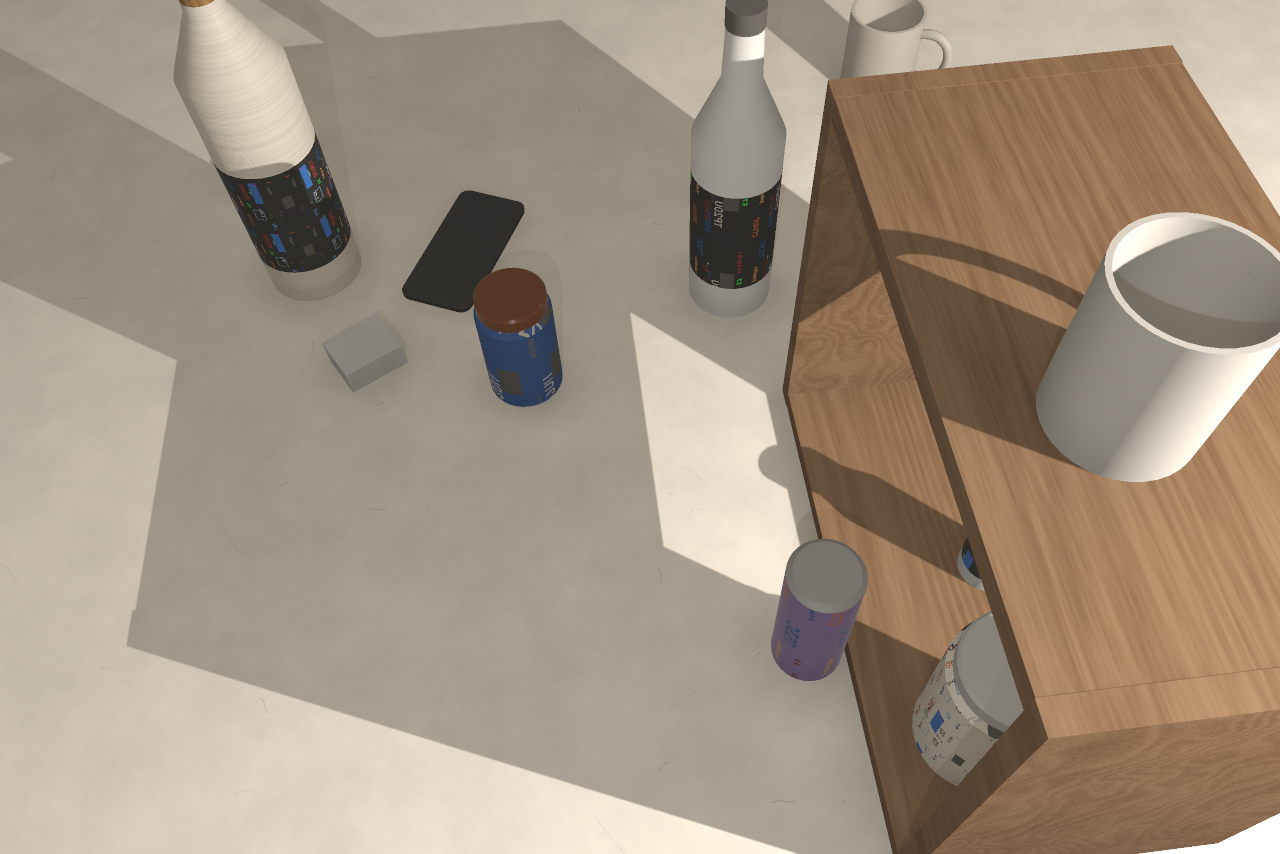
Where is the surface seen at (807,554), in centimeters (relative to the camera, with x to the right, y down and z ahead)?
(10.9, 8.3, 67.2)

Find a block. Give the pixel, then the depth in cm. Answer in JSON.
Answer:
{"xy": [365, 352], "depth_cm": 91.2}

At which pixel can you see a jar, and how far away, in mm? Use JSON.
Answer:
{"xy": [518, 336], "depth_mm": 822}

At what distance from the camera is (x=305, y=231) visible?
0.91 meters

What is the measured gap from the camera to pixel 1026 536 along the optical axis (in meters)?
0.46

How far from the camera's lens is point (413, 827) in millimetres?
715

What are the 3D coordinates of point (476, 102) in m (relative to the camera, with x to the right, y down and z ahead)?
(-0.180, -0.357, 1.133)

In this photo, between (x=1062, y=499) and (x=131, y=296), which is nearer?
(x=1062, y=499)

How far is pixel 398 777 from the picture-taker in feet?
2.41

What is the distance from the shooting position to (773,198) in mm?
850

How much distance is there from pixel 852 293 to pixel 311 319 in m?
0.51

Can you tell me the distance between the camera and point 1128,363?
418 millimetres

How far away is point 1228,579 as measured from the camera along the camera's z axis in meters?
0.45

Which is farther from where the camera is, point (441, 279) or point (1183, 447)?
point (441, 279)

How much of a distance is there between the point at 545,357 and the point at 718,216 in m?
0.18

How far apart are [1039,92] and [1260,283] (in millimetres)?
239

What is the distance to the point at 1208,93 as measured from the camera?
110.5 centimetres

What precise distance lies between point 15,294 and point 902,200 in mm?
863
